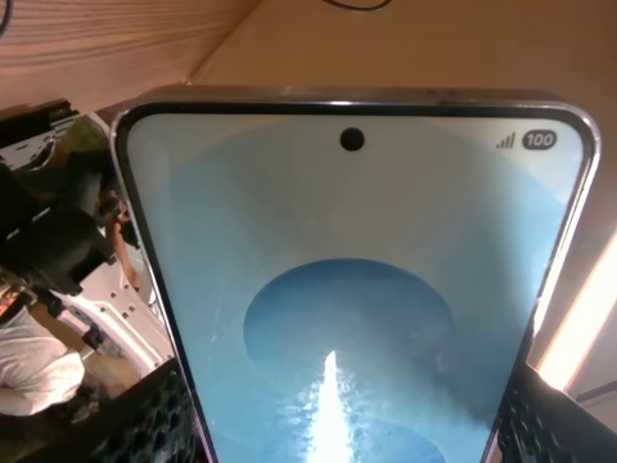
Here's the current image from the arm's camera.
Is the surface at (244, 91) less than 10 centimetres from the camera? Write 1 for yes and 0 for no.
1
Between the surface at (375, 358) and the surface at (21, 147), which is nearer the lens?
The surface at (375, 358)
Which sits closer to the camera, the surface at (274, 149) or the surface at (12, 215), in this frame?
The surface at (274, 149)
